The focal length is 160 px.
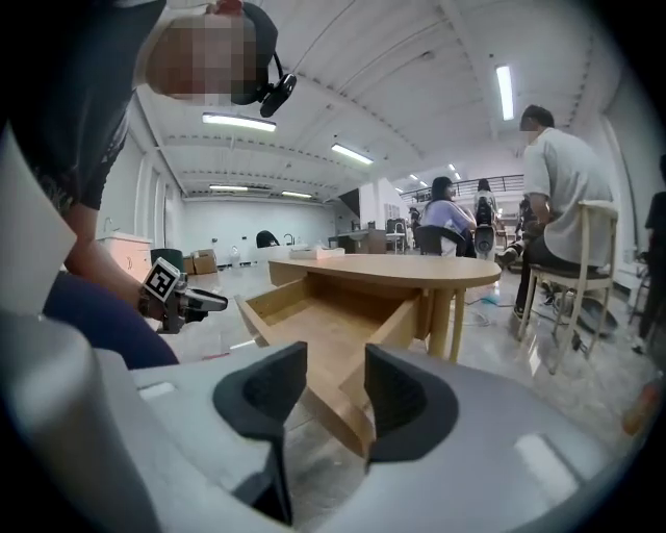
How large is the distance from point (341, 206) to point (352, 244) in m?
3.989

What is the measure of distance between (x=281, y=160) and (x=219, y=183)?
7.287 feet

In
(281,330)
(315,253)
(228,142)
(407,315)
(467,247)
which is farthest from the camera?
(228,142)

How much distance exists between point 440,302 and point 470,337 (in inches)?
31.26

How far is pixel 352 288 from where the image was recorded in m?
0.454

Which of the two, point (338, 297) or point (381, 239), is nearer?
point (338, 297)

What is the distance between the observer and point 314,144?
10.170 ft

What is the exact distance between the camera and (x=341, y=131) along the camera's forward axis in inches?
105.83

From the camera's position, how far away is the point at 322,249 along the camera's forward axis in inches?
28.18

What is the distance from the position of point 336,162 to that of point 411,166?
2113 mm

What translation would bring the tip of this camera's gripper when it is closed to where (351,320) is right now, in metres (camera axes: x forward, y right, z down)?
(0.228, 0.044, 0.066)

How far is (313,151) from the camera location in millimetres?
3415

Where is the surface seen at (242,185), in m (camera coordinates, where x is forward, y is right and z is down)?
(4.495, -3.052, -2.682)

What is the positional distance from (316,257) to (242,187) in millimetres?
5228

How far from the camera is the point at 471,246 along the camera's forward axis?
1371 mm

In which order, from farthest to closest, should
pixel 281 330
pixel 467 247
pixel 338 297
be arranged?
1. pixel 467 247
2. pixel 338 297
3. pixel 281 330

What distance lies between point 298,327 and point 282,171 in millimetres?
5170

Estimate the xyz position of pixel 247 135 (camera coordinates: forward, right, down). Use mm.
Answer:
(2445, -1799, -2687)

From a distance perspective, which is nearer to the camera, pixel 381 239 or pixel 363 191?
pixel 381 239

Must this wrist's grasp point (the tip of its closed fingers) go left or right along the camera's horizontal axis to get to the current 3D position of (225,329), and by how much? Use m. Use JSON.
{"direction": "left", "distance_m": 0.767}

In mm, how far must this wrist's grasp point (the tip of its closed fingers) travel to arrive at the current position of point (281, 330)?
276

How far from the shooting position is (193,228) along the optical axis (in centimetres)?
406.4

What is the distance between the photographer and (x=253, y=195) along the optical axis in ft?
16.438

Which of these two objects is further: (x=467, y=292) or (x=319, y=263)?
(x=467, y=292)

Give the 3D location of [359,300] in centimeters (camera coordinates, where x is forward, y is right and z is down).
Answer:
(40.9, 6.6, 9.1)

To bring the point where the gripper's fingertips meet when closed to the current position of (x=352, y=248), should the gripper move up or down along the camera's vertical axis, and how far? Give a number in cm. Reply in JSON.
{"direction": "up", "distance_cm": 40.8}

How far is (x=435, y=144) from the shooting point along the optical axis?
2.850m
